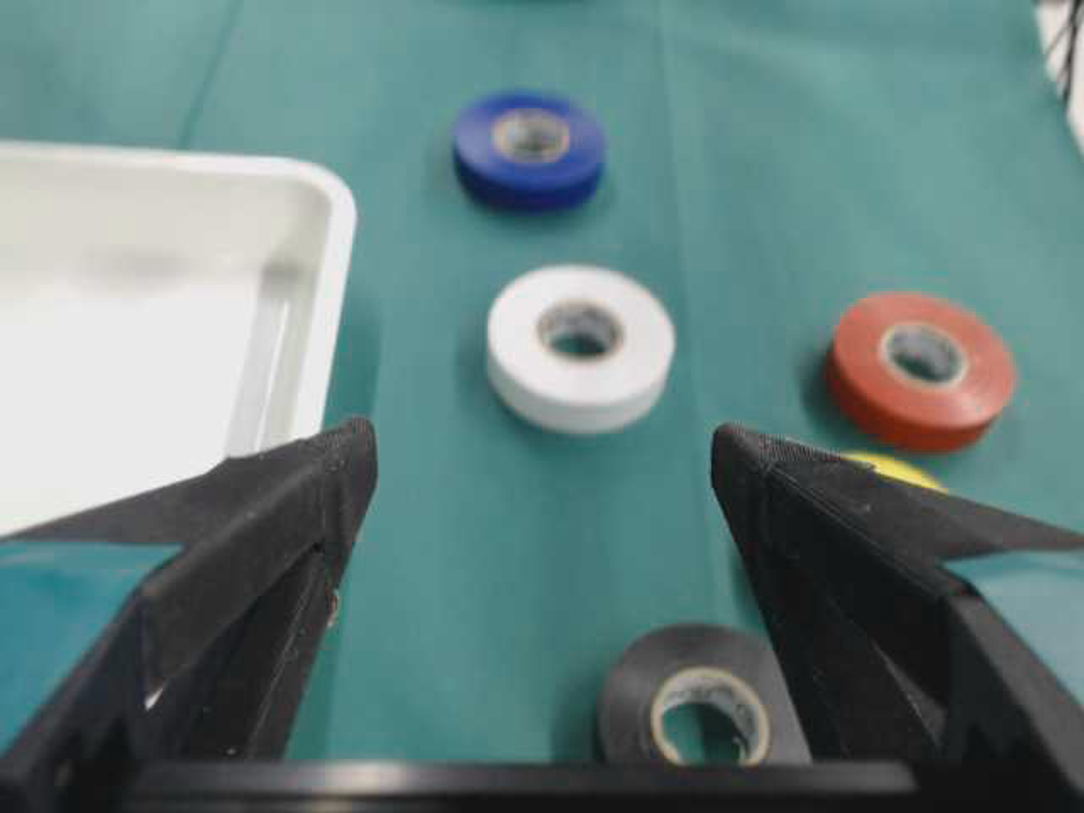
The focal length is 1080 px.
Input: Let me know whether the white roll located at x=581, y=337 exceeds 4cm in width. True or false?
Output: true
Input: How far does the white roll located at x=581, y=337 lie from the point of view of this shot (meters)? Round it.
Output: approximately 0.46m
